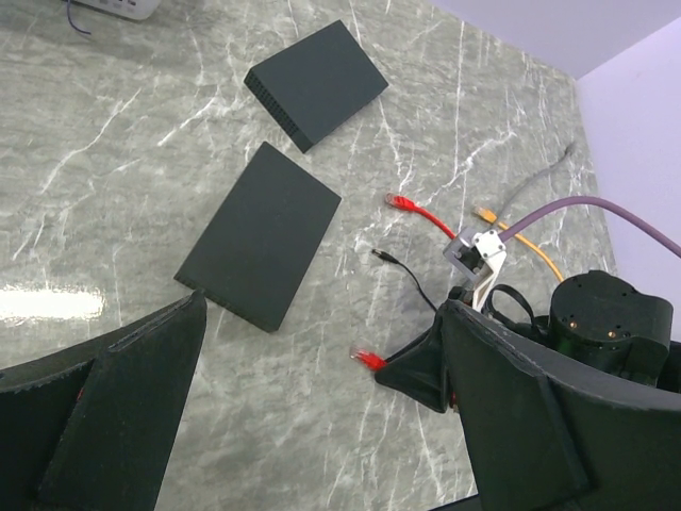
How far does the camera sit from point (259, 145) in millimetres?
435

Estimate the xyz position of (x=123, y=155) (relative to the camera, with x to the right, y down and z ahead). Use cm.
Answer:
(-18.9, -9.0, 36.3)

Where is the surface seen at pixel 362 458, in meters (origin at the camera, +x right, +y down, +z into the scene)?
(0.023, 0.198, 0.410)

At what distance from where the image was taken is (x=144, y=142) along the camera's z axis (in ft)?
1.229

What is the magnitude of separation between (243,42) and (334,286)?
0.942ft

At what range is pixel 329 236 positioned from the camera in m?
0.454

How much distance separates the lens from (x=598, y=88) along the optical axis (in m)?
0.845

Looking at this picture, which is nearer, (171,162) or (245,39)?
(171,162)

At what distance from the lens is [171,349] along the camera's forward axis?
0.121m

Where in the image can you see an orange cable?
[529, 247]

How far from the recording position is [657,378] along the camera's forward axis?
0.911 ft

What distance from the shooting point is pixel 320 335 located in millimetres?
420

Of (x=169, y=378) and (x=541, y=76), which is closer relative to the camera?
(x=169, y=378)

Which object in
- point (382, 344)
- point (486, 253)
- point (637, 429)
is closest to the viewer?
point (637, 429)

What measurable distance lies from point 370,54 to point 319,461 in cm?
49.7

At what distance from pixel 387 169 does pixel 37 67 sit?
14.30 inches

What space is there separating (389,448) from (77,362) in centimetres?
40.1

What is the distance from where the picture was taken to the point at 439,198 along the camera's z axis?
55.9cm
